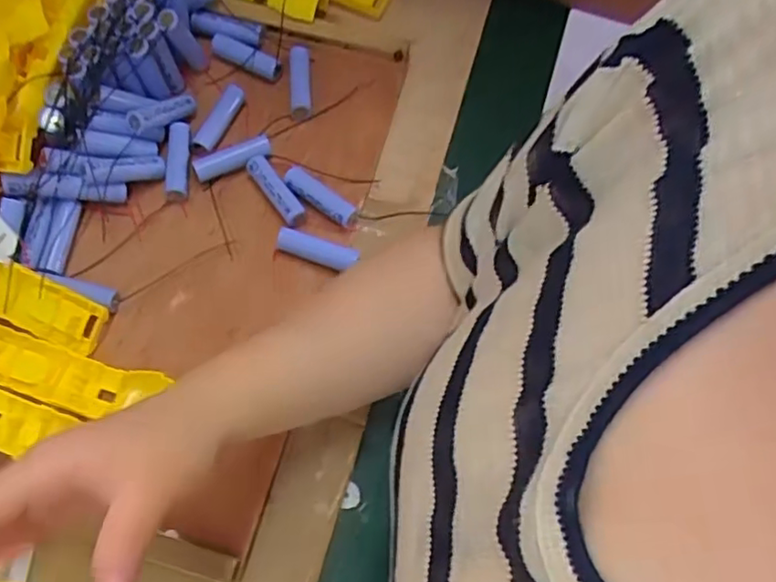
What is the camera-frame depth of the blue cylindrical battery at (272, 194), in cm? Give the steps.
Edges: (251, 157), (299, 222)
Physical size across the view ≈ 6.5 cm
Apparent size = sqrt((299 - 251)^2 + (222 - 157)^2) = 81 px
Focal length ≈ 630 px
Depth = focal length * physical size / apparent size = 630 * 6.5 / 81 = 50.6 cm
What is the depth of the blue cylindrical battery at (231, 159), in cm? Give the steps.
Edges: (194, 173), (270, 145)
Physical size across the view ≈ 6.8 cm
Apparent size = sqrt((270 - 194)^2 + (173 - 145)^2) = 81 px
Depth = focal length * physical size / apparent size = 630 * 6.8 / 81 = 52.9 cm
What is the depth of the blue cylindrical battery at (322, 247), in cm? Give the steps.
Edges: (277, 236), (356, 262)
Physical size across the view ≈ 6.6 cm
Apparent size = sqrt((356 - 277)^2 + (262 - 236)^2) = 83 px
Depth = focal length * physical size / apparent size = 630 * 6.6 / 83 = 50.1 cm
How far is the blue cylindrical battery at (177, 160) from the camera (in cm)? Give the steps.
Edges: (179, 121), (176, 199)
Physical size across the view ≈ 6.4 cm
Apparent size = sqrt((179 - 176)^2 + (199 - 121)^2) = 78 px
Depth = focal length * physical size / apparent size = 630 * 6.4 / 78 = 51.7 cm
